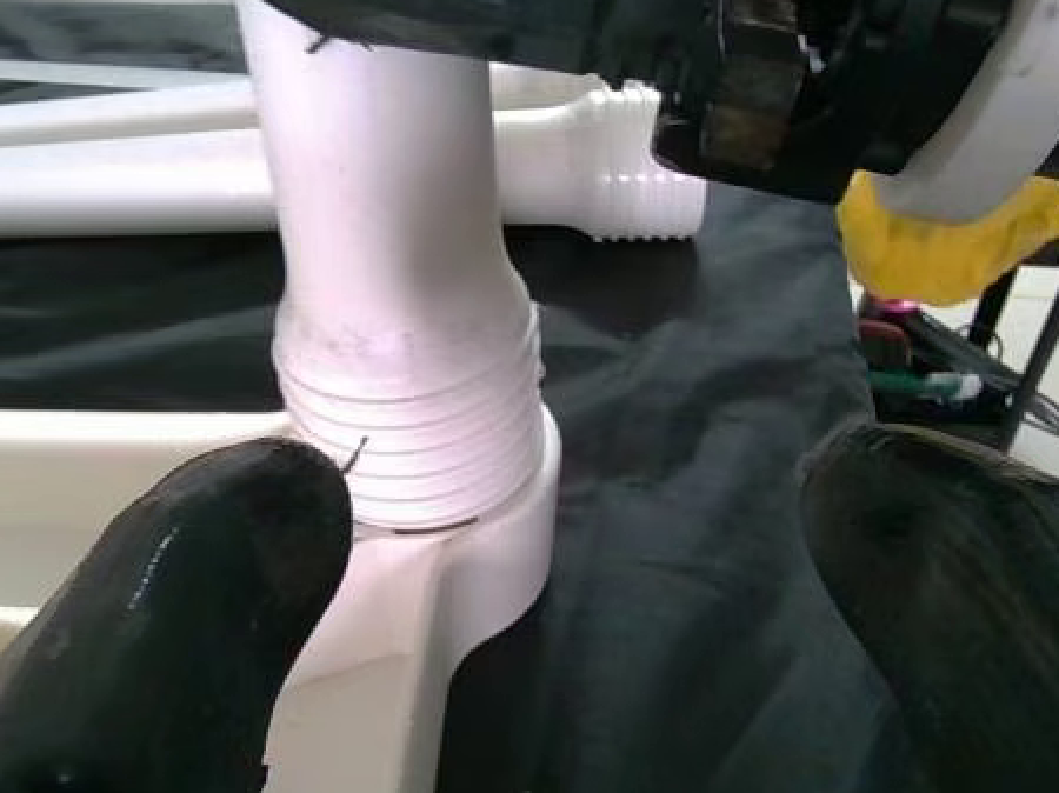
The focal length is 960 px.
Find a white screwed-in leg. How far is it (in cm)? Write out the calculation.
Location: (408, 349)
Endpoints: (289, 268), (502, 246)
Apparent size = sqrt((502 - 289)^2 + (268 - 246)^2) = 214 px
Real size: about 4.2 cm
Depth = focal length * real size / apparent size = 960 * 4.2 / 214 = 18.8 cm
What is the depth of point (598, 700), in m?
0.22
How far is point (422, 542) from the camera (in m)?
0.21
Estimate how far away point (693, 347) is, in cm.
33.7
